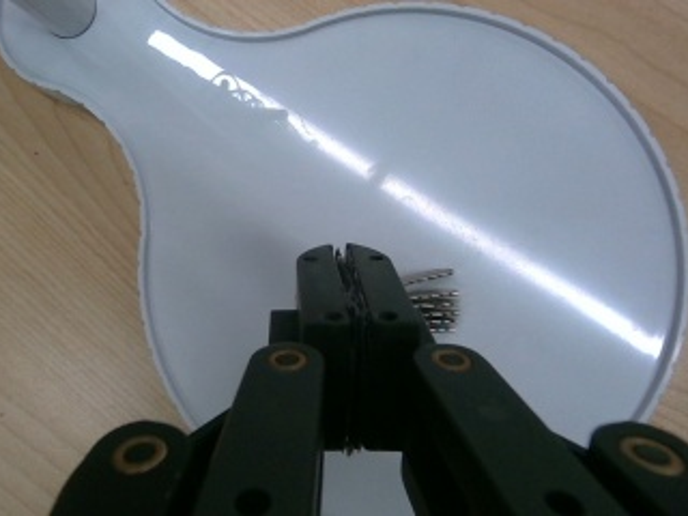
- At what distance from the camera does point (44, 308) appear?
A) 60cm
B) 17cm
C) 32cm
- B) 17cm
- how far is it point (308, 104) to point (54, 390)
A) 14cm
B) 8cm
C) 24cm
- A) 14cm
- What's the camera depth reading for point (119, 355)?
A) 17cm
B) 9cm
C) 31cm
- A) 17cm
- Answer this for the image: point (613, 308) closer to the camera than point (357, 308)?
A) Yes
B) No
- B) No
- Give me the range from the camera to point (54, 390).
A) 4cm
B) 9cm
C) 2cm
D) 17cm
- D) 17cm
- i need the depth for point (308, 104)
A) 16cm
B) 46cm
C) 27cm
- A) 16cm
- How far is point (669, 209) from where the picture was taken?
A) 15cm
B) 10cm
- A) 15cm
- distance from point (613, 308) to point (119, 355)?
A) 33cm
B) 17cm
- B) 17cm
